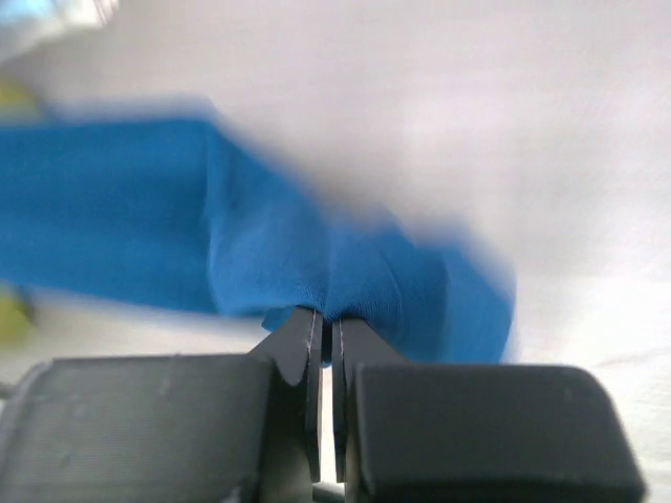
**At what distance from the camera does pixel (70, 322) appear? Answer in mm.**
I'd estimate 510 mm.

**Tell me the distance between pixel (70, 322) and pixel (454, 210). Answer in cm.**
Somewhere around 47.9 cm.

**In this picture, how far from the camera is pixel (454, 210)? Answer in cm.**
It's roughly 35.5 cm from the lens.

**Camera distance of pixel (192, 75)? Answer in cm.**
Maybe 47.3 cm.

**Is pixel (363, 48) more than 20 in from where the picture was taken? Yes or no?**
No

